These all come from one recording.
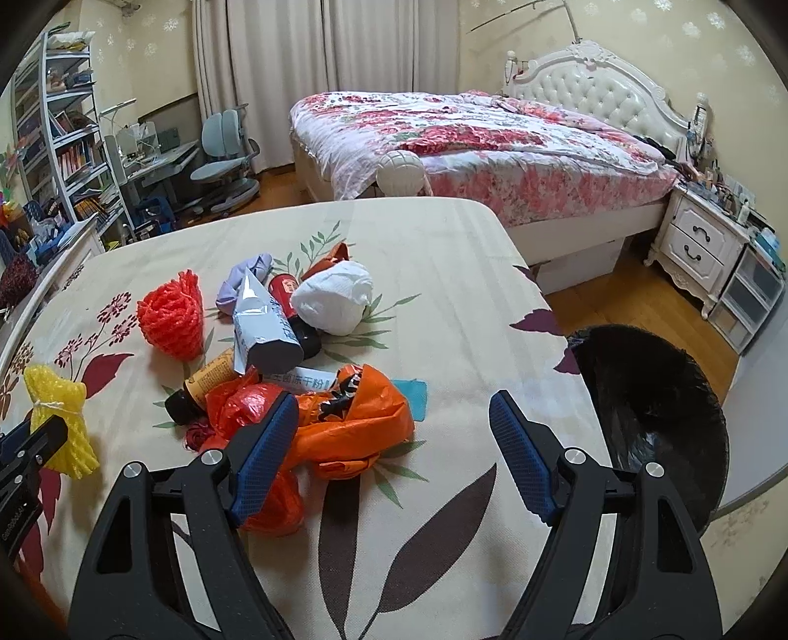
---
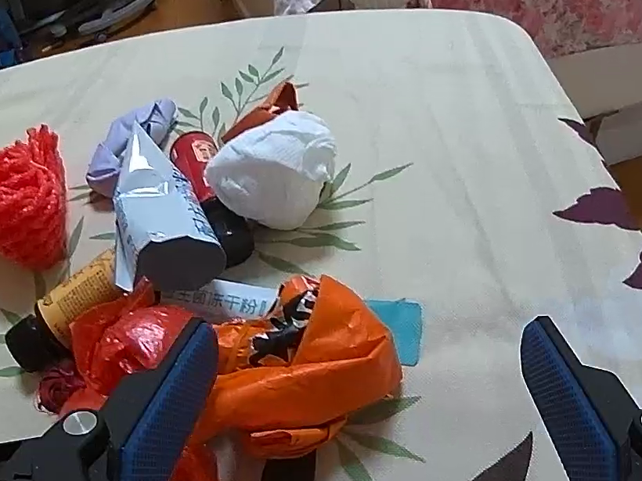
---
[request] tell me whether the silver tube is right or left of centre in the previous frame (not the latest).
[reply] left
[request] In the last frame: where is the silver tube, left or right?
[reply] left
